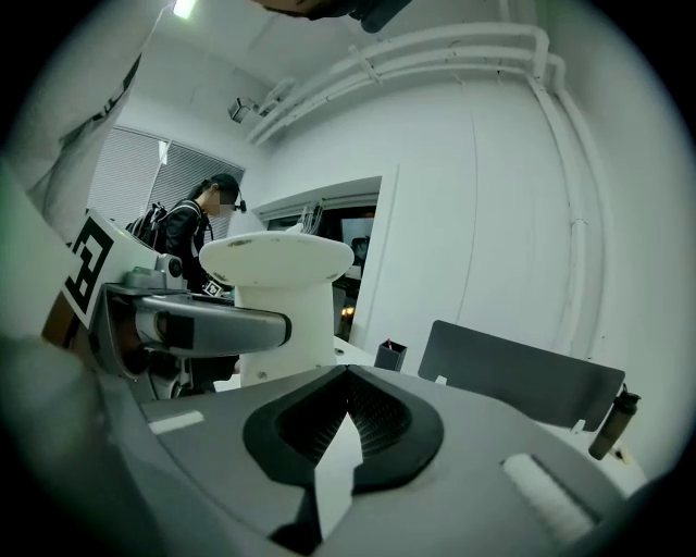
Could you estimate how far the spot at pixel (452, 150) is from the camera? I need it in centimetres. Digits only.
70.2
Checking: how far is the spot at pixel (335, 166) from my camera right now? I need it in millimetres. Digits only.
1204
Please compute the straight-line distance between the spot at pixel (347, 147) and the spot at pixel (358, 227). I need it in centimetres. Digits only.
74.2
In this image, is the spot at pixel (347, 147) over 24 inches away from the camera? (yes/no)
yes
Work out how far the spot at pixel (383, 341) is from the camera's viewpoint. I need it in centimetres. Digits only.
88.3
